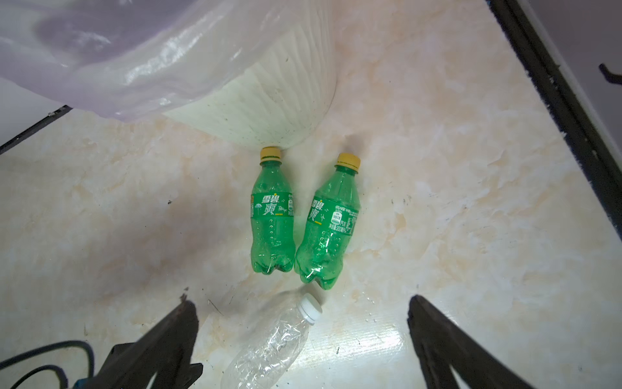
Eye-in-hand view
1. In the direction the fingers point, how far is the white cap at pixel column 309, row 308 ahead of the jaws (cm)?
12.4
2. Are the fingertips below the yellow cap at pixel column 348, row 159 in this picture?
yes
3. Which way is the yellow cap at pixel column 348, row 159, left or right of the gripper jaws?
right
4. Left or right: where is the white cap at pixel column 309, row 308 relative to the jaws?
right
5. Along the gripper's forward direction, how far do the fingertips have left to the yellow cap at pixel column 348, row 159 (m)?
0.200
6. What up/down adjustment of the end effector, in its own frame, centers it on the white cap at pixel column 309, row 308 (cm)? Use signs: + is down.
17.5
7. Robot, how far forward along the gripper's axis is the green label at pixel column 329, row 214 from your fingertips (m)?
0.156
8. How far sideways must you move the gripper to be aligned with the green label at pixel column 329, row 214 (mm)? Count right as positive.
35
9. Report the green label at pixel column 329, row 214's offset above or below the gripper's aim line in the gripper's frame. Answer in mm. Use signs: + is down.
58
